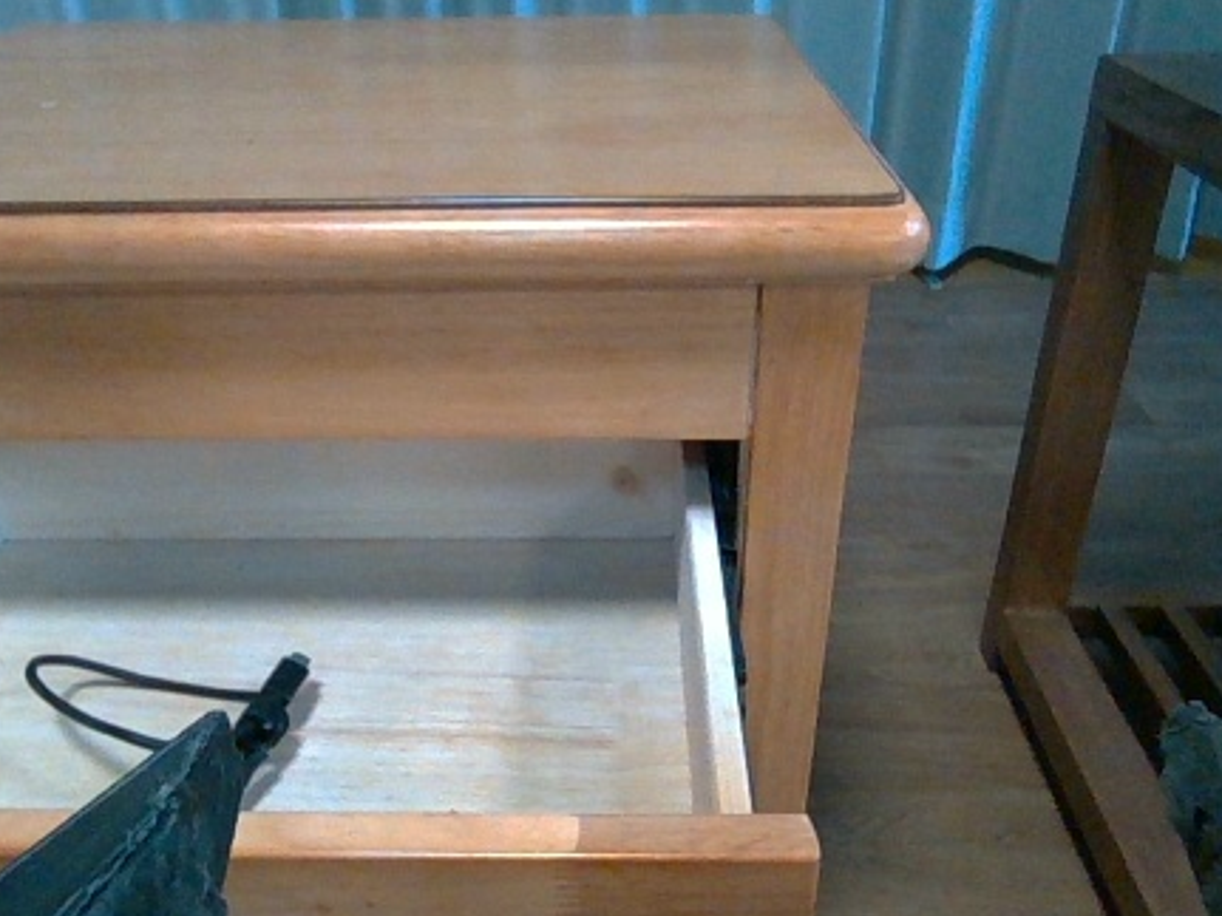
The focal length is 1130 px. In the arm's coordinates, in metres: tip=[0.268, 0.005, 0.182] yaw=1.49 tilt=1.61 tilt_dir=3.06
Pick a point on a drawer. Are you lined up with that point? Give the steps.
Drawer: at (392, 860)
Where the gripper would land if lowered straight down: below the picture
Offset right in the picture ≈ -0.057 m
Offset up in the picture ≈ 0.111 m
Picture right, in the arm's axes = (cos(yaw), sin(yaw)) = (cos(1.49), sin(1.49)) = (0.081, 0.997)
Picture up, in the arm's axes = (-sin(yaw), cos(yaw)) = (-0.997, 0.081)
Move = offset right * picture right + offset up * picture up = -0.057 * (0.081, 0.997) + 0.111 * (-0.997, 0.081) = (-0.115, -0.048) m
New position = tip + move = (0.268, 0.005) + (-0.115, -0.048) = (0.153, -0.043) m
Distance to move = sqrt((-0.115)^2 + (-0.048)^2) = 0.125 m
Lined up (within 0.02 m)? 0.125 >= 0.02, so no
